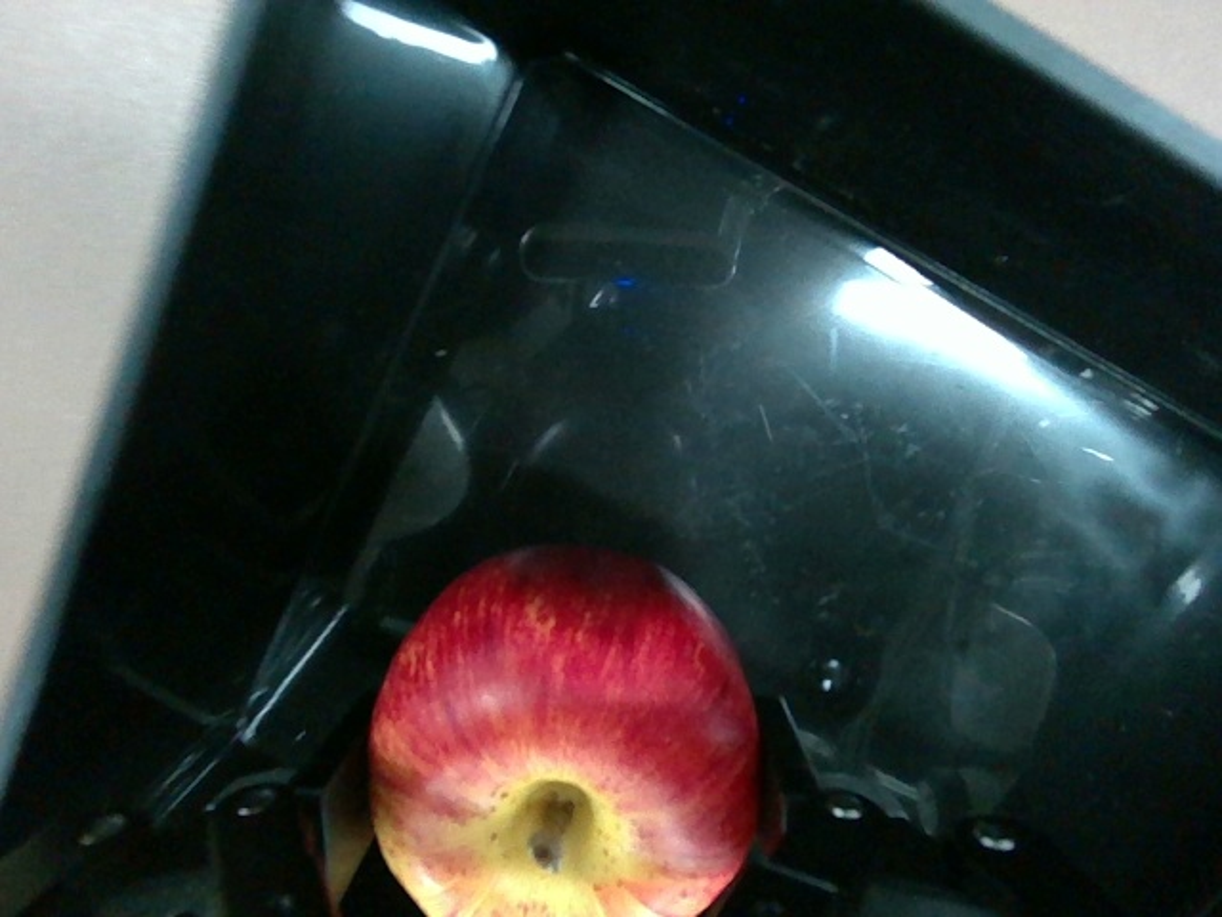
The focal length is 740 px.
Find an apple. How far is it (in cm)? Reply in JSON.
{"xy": [566, 734], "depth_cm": 11.3}
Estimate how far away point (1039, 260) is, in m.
0.14
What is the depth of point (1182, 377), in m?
0.17
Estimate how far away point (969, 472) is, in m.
0.20
